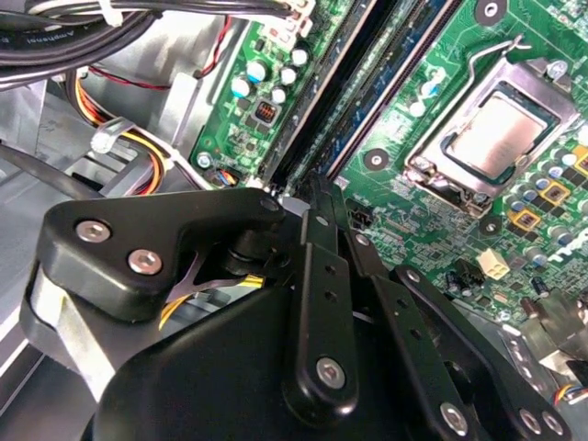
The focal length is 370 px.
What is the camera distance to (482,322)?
0.236 metres

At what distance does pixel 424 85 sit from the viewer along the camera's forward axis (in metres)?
0.157

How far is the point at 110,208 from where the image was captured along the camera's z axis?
3.26 inches

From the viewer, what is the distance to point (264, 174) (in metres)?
0.168

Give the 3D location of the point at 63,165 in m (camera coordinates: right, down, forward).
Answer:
(-0.096, -0.022, 0.151)

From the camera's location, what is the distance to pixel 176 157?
0.566ft

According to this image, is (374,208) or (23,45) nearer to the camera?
(23,45)

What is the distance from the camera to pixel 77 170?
0.644 feet

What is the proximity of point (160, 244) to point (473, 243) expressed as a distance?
7.00 inches

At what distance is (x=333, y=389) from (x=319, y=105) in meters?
0.127

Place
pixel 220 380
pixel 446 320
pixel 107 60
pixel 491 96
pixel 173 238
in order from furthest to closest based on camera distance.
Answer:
1. pixel 107 60
2. pixel 491 96
3. pixel 446 320
4. pixel 173 238
5. pixel 220 380

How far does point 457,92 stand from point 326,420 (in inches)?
5.74

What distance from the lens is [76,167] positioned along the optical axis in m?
0.195

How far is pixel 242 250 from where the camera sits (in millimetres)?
111

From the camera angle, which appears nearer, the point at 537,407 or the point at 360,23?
the point at 537,407

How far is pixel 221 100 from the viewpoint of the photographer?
0.551 feet

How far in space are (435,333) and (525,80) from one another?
114mm

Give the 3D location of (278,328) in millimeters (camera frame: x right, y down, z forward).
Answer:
(-3, 24, 78)

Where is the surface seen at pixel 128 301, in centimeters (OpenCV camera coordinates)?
(-3.1, 1.6, 6.9)

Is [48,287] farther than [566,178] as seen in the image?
No

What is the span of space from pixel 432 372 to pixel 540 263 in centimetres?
16.6

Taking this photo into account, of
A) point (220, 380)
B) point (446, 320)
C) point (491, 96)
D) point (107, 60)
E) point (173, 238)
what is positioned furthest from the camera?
point (107, 60)

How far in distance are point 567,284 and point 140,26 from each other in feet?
0.832
